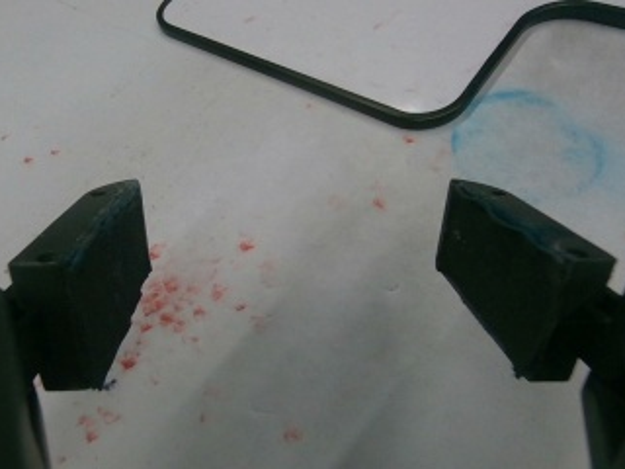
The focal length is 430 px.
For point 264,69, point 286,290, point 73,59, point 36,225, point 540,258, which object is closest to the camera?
point 540,258

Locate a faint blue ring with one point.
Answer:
[532, 147]

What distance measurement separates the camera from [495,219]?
8.8cm

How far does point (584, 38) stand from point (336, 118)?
3.85 inches

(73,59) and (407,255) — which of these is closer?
(407,255)

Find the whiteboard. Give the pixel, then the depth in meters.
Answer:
[366, 49], 0.176 meters

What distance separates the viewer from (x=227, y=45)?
0.613 ft

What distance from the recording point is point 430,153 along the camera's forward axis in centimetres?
15.0

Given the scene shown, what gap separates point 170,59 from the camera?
19.2 cm

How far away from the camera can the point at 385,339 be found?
0.119m

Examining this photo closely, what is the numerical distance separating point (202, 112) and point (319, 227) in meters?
0.076

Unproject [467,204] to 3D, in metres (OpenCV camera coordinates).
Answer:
(0.033, -0.007, 0.095)

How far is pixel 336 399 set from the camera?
113mm

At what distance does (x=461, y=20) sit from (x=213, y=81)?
0.105 m

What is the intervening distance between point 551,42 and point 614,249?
8.9 centimetres

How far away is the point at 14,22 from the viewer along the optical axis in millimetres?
228

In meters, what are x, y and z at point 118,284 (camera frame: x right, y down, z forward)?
(-0.042, 0.011, 0.088)

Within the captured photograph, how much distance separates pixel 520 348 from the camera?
0.084 m

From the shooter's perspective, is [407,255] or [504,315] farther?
[407,255]
